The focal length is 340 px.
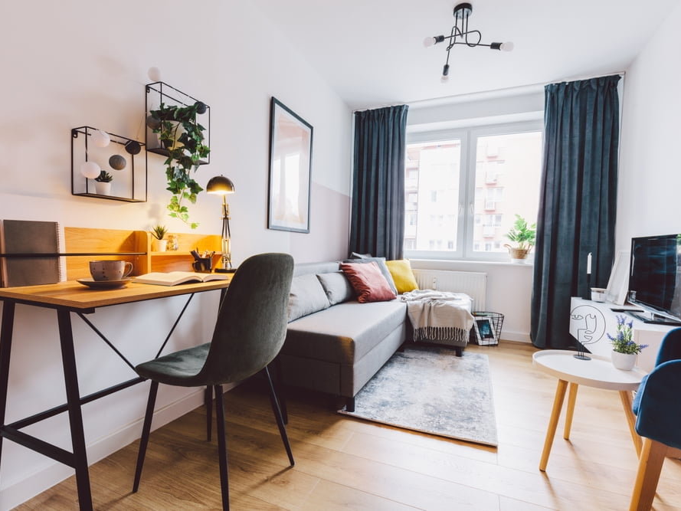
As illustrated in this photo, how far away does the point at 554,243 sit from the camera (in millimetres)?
3409

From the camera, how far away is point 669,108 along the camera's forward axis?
2.38 m

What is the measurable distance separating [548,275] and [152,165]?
3443 mm

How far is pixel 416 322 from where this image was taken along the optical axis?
10.2 ft

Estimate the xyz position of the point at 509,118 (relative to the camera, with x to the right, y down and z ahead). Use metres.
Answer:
(1.83, -1.49, 3.79)

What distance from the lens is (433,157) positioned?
13.8ft

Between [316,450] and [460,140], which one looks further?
[460,140]

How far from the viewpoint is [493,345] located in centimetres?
345

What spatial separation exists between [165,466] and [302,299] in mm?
1173

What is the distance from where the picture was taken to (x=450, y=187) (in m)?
4.13

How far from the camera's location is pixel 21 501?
3.99 ft

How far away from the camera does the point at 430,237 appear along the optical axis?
4.22 m

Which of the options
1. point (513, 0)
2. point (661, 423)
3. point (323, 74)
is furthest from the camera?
point (323, 74)

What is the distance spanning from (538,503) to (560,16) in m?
2.96

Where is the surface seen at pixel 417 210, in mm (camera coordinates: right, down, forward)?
(948, -557, 4255)

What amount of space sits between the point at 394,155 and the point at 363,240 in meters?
1.06

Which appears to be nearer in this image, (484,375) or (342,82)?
(484,375)

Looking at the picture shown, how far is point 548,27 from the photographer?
2.57 meters

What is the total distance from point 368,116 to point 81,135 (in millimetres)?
3307

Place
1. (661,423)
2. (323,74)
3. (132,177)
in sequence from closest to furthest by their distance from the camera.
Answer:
1. (661,423)
2. (132,177)
3. (323,74)

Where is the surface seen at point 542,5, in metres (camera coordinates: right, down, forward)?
(1.36, -1.68, 2.34)

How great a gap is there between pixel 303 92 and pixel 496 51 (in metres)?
1.65

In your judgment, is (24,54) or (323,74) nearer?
(24,54)
